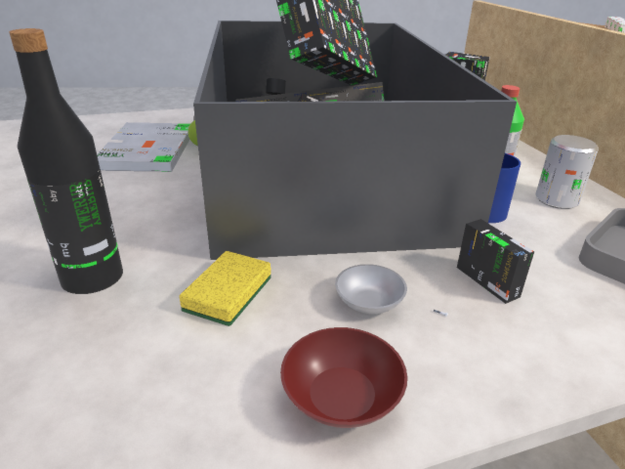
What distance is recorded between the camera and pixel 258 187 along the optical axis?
2.101ft

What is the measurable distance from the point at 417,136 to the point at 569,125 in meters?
0.652

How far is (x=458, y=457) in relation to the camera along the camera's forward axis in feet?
1.442

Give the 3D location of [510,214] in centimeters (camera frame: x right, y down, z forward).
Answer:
(33.3, -3.4, 82.0)

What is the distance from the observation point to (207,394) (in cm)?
49.4

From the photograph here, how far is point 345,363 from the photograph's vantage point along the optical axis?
0.522 meters

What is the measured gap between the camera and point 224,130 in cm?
59.6

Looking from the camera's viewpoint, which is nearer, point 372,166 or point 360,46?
point 372,166

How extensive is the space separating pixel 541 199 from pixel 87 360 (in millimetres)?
743

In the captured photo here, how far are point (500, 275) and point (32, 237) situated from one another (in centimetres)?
65.7

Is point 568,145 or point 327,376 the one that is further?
point 568,145

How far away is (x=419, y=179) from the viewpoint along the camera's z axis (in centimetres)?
66.1

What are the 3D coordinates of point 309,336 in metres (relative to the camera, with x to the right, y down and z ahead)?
(-0.003, 0.107, 0.517)

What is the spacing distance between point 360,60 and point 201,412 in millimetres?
661

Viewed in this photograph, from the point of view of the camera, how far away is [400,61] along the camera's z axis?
3.543 ft

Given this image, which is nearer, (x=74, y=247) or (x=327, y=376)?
(x=327, y=376)

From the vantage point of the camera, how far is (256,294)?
62.4cm

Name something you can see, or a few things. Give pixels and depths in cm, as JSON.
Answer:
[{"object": "box", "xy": [494, 260], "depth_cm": 61.7}, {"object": "sponge", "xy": [226, 288], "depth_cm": 59.7}, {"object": "bottle", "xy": [63, 176], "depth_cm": 54.3}, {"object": "book", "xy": [145, 148], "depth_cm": 97.8}]
